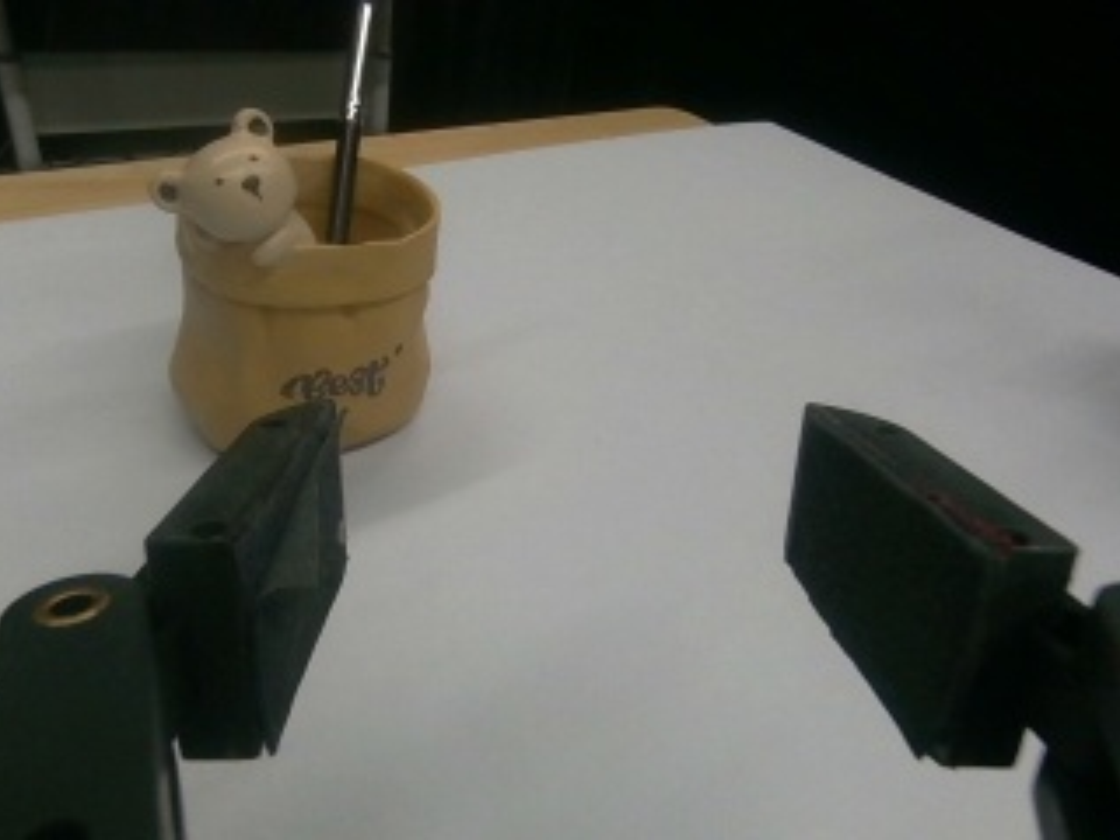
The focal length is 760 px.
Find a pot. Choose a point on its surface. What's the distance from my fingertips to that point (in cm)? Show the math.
Where the fingertips would meet: at (559, 471), depth: about 11.4 cm
Pot: at (302, 330), depth: about 21.7 cm
Ahead = object depth - fingertip depth = 21.7 - 11.4 = 10.3 cm
Right of the fingertips: about -6.4 cm
Down from the fingertips: about -3.3 cm
Total distance = sqrt(ahead^2 + right^2 + down^2) = sqrt(10.3^2 + (-6.4)^2 + (-3.3)^2) = 12.6 cm
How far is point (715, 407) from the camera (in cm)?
30.9
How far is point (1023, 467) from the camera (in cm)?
31.0
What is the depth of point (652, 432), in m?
0.29
